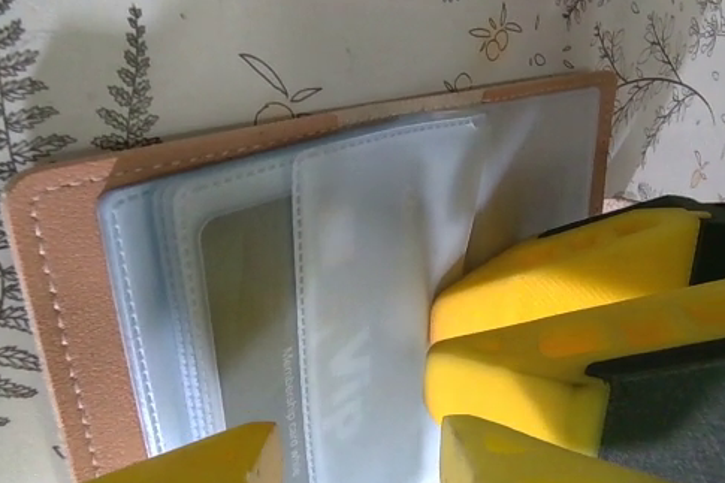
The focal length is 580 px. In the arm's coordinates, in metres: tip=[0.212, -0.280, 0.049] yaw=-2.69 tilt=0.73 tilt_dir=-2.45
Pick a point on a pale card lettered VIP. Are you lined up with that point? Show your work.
Pale card lettered VIP: pixel (343, 368)
Spot straight below the gripper: (280, 389)
Offset right in the image ≈ 0.016 m
Offset up in the image ≈ -0.002 m
Image right, in the arm's axes = (cos(yaw), sin(yaw)) = (cos(-2.69), sin(-2.69)) = (-0.900, -0.436)
Image up, in the arm's axes = (-sin(yaw), cos(yaw)) = (0.436, -0.900)
Move = offset right × image right + offset up × image up = 0.016 × (-0.900, -0.436) + (-0.002) × (0.436, -0.900) = (-0.015, -0.005) m
Goal = tip + move = (0.212, -0.280) + (-0.015, -0.005) = (0.197, -0.285) m
Length of the move = √((-0.015)² + (-0.005)²) = 0.016 m
Lined up (within 0.02 m)? 0.016 < 0.02, so yes
